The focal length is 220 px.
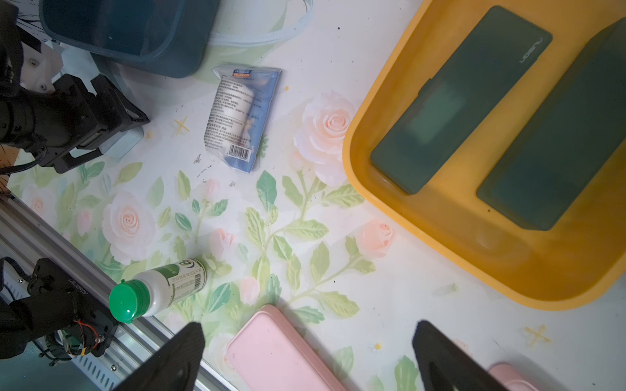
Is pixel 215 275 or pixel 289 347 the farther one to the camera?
pixel 215 275

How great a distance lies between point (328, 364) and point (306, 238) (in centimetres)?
15.9

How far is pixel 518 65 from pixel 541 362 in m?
0.300

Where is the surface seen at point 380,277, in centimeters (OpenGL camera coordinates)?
(9.3, -8.7, -28.0)

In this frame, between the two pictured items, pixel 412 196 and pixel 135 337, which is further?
pixel 135 337

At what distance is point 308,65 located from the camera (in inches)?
11.93

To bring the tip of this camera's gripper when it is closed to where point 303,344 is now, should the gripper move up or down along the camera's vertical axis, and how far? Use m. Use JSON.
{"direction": "down", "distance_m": 0.119}

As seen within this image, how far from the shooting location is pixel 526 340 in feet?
0.807

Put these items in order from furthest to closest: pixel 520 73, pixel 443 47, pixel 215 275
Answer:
1. pixel 215 275
2. pixel 443 47
3. pixel 520 73

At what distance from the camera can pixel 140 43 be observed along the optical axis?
1.185ft

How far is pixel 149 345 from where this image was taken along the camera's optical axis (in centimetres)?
35.4

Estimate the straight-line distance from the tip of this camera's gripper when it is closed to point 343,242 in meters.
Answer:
0.201

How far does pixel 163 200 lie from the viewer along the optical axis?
1.155 ft

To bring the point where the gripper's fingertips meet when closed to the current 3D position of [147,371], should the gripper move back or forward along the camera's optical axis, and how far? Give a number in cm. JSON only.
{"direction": "back", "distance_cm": 2.9}

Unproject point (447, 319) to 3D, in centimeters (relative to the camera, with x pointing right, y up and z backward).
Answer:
(16.9, -12.9, -26.3)

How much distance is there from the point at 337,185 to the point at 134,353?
1.366 feet

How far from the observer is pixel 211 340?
0.330m

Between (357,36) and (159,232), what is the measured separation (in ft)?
1.310

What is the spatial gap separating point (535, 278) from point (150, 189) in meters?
0.510

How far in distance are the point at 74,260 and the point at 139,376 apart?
48.8 cm

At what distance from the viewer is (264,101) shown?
30.3 cm

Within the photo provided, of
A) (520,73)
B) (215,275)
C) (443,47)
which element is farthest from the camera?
(215,275)

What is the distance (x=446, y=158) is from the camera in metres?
0.240

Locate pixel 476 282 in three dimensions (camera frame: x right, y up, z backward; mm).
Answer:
(199, -86, -257)

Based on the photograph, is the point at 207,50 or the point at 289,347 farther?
the point at 207,50

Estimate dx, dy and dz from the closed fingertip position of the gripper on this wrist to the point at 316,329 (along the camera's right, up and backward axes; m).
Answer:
(0.012, -0.108, -0.202)

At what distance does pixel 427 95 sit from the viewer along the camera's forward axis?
244 mm
